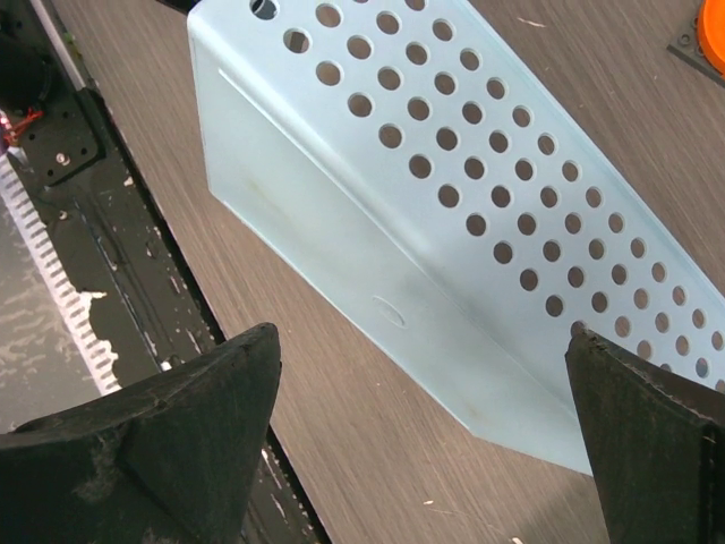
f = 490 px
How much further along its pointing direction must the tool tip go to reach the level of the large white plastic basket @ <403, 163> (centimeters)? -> About 5.5 centimeters.
